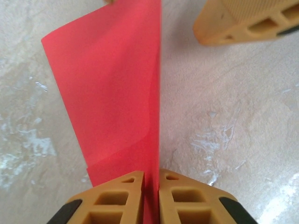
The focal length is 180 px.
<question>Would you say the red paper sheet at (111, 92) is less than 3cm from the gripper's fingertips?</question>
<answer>Nope.</answer>
